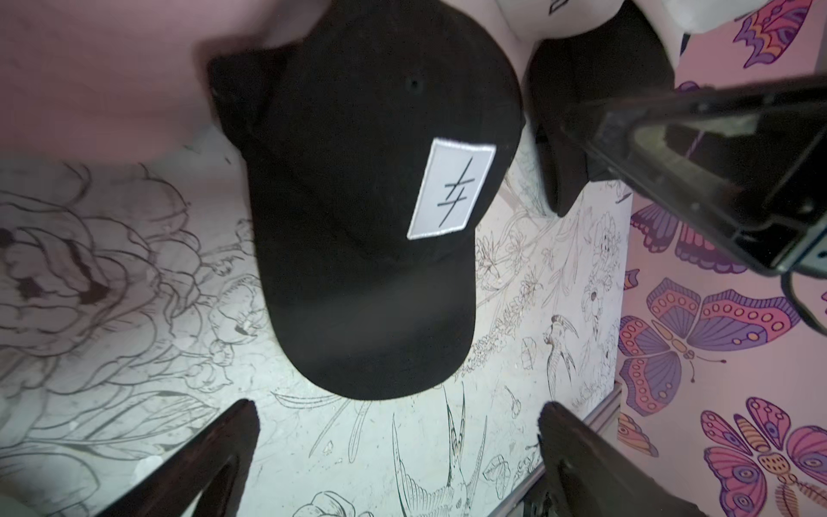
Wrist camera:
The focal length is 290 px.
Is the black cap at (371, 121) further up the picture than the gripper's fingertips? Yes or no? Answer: yes
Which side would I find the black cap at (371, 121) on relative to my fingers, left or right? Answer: left
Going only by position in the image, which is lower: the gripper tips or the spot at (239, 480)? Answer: the spot at (239, 480)
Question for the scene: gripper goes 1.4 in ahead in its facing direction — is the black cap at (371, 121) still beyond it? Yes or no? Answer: yes
